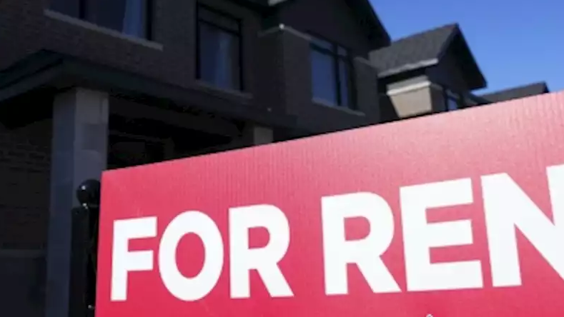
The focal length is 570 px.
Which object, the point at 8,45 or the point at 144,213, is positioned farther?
the point at 8,45

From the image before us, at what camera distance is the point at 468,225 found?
180 centimetres

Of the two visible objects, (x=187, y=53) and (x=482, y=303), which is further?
(x=187, y=53)

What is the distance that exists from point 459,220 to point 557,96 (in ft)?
1.58

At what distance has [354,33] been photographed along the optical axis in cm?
1631

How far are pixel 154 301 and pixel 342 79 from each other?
13.9 m

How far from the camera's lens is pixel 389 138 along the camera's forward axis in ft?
6.29

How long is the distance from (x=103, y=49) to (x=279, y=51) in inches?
199

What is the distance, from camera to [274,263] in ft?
6.75

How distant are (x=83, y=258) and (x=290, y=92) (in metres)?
11.3

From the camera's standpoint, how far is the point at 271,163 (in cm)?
210

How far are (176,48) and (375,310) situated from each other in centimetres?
980

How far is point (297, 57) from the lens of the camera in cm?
1413

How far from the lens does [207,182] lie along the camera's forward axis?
2243 mm

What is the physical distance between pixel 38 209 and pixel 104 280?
22.1 feet

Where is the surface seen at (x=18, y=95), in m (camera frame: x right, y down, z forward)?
(-3.32, -0.80, 7.36)

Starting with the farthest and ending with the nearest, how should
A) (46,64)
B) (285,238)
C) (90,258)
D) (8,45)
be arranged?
1. (8,45)
2. (46,64)
3. (90,258)
4. (285,238)

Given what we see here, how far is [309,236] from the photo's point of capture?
200 centimetres

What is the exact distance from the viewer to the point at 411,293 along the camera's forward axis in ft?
6.00

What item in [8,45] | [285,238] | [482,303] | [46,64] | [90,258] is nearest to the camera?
[482,303]

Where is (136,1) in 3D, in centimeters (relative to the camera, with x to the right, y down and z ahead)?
(-270, -293, 1070)

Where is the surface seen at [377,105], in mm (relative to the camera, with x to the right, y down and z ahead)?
(2740, -1534, 16384)

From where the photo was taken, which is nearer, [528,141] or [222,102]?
[528,141]
